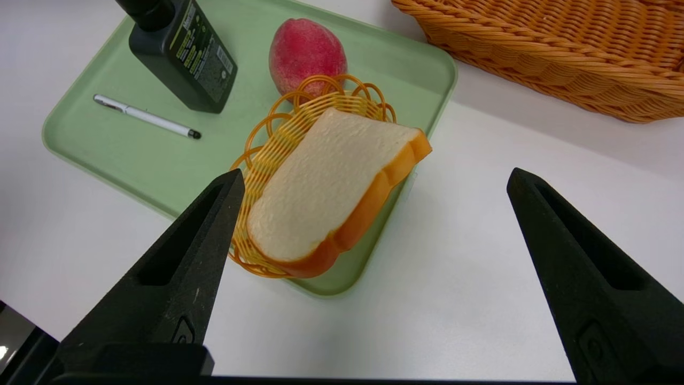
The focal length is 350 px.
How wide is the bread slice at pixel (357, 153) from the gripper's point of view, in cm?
12.8 cm
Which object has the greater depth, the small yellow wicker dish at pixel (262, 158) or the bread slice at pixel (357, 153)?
The small yellow wicker dish
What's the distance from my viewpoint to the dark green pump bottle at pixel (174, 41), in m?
0.276 m
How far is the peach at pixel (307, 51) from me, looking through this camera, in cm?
29.2 cm
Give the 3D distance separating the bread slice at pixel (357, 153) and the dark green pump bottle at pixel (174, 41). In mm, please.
174 mm
